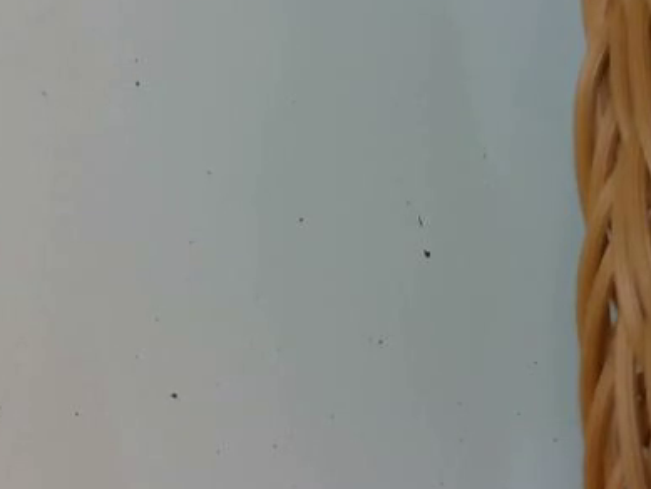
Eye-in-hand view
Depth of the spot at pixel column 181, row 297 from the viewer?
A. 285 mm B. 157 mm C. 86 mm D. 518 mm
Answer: A
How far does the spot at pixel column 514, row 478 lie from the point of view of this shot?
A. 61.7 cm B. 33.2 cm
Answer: B
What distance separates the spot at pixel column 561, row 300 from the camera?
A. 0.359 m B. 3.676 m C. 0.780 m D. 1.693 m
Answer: A
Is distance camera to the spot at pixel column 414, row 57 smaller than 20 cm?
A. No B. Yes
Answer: A
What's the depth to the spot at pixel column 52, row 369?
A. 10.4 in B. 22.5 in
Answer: A
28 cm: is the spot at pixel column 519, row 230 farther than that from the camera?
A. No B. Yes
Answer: B
